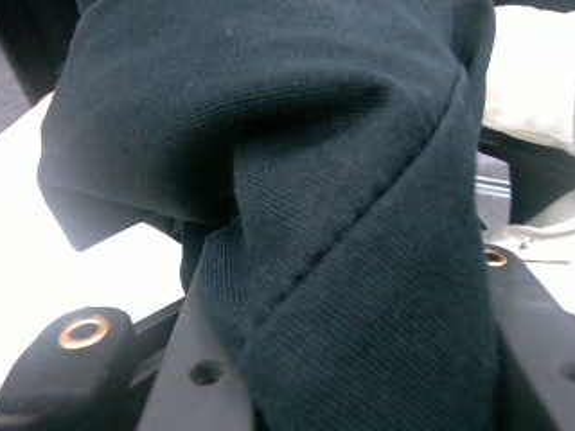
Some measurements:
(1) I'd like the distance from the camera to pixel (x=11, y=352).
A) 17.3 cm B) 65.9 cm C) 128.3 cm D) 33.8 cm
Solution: D) 33.8 cm
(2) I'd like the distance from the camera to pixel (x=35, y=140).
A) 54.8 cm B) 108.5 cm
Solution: A) 54.8 cm
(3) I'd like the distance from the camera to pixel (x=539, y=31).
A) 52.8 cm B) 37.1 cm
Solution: B) 37.1 cm
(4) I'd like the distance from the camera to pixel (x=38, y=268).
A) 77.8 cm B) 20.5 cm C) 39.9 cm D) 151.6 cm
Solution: C) 39.9 cm
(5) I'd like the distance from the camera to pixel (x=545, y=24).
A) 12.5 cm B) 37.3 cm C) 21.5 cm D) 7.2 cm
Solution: B) 37.3 cm
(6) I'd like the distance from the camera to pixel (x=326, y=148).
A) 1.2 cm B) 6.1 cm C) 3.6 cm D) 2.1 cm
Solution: B) 6.1 cm
